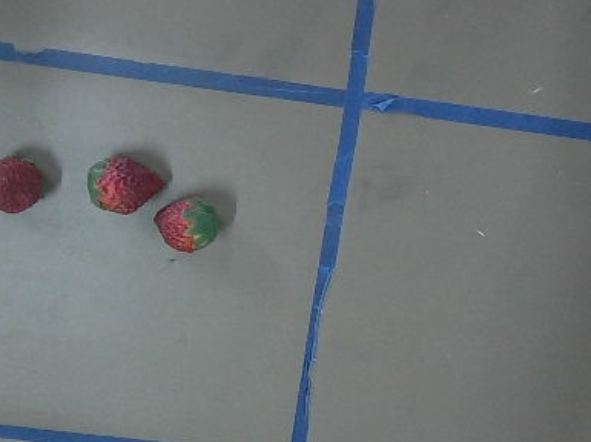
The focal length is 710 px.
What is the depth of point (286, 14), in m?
0.388
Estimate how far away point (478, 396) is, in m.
0.455
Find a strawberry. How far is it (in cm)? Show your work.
Position in the image: (122, 181)
Endpoints: (98, 161), (142, 205)
Size in pixels = √((142 - 98)² + (205 - 161)²) = 62 px
True size ≈ 3.4 cm
Depth = focal length × true size / size in pixels = 710 × 3.4 / 62 = 38.9 cm
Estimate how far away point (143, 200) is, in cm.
39.7
